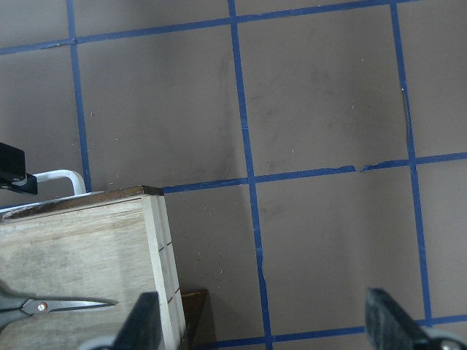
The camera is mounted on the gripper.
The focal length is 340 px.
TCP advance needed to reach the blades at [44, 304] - 19.7 cm
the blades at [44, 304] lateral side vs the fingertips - left
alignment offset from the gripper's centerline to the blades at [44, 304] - left 22.3 cm, then down 10.4 cm
